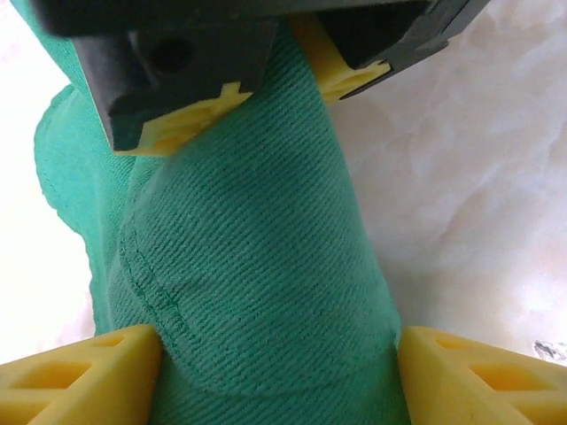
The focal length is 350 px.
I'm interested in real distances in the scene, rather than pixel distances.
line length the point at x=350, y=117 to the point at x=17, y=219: 11 inches
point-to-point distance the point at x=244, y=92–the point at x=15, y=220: 12 inches
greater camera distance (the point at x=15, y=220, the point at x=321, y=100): the point at x=15, y=220
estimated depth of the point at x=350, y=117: 5 inches
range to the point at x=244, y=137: 3 inches
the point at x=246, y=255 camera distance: 3 inches
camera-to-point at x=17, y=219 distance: 11 inches
